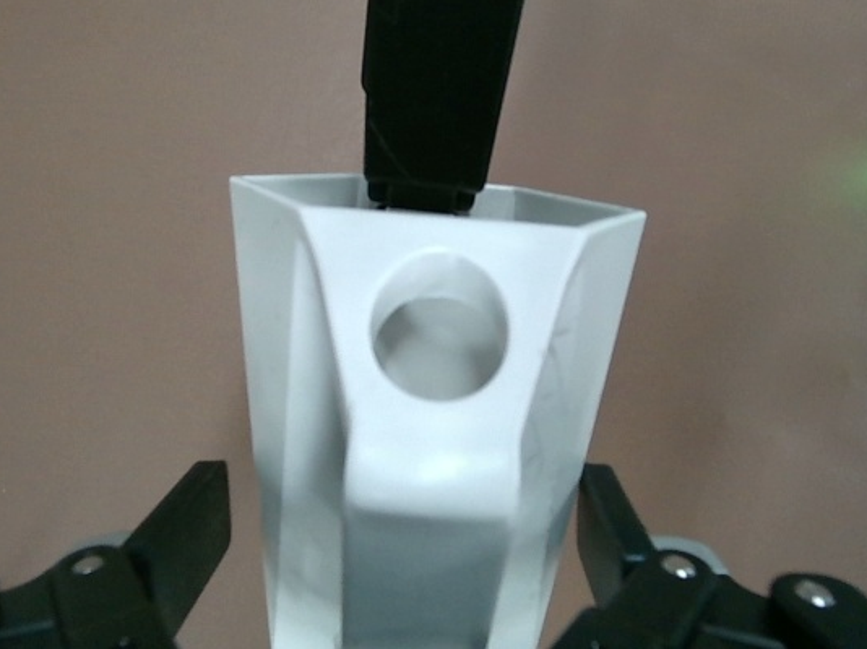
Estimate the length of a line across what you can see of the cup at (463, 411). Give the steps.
Real size: about 8.1 cm
Edge pixels: (250, 411), (596, 411)
Apparent size = 596 - 250 = 346 px
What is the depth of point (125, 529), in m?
0.475
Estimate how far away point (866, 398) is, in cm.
60.2
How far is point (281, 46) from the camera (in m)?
0.579
